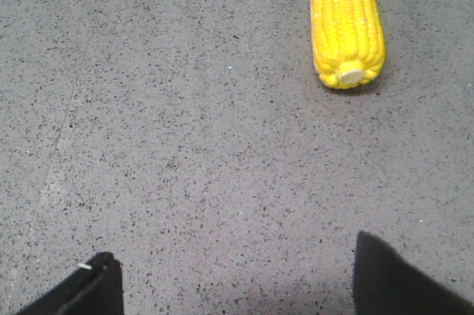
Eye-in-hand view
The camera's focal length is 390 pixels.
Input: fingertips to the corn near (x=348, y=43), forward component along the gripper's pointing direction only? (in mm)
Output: The corn near (x=348, y=43) is 191 millimetres ahead.
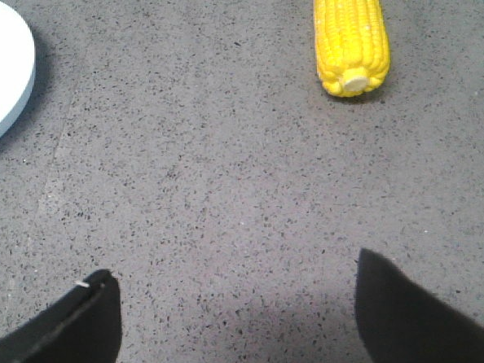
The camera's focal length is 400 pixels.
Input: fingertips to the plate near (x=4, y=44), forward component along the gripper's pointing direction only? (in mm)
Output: The plate near (x=4, y=44) is 248 millimetres ahead.
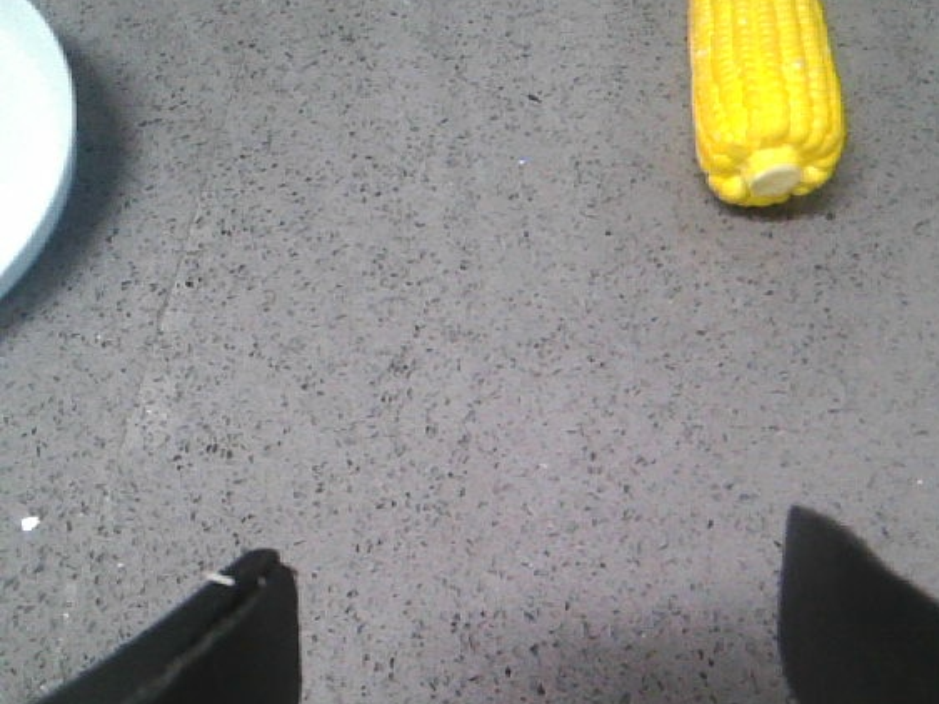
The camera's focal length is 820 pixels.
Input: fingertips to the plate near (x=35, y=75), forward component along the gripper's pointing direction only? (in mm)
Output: The plate near (x=35, y=75) is 253 millimetres ahead.
